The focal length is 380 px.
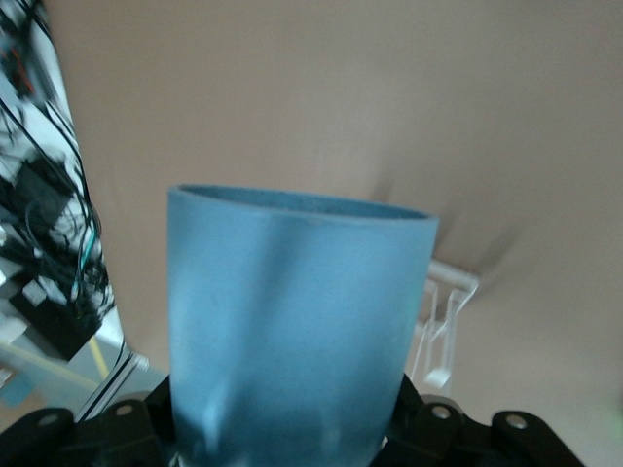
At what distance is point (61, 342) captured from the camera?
89.8 centimetres

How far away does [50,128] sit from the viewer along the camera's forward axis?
22.77 inches

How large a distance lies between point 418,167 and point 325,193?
0.404 ft

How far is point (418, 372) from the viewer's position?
2.223ft

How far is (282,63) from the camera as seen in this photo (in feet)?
1.315

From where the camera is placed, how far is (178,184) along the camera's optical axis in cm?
56.6

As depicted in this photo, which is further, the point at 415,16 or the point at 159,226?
the point at 159,226

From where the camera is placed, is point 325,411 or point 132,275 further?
point 132,275

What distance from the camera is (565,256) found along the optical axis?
1.443 ft

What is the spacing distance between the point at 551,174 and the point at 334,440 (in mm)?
389

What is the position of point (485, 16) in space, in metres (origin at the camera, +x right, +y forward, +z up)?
(0.146, 0.320, 0.190)

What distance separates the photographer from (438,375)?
39.7 centimetres

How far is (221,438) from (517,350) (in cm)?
58.0

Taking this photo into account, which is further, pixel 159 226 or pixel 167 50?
pixel 159 226

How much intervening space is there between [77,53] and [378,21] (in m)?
0.384

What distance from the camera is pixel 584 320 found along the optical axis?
49.0 centimetres

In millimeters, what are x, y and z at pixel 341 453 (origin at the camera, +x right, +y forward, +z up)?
(8, 107, -62)

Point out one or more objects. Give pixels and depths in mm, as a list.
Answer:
- rack (444,322): 570 mm
- cup (298,330): 90 mm
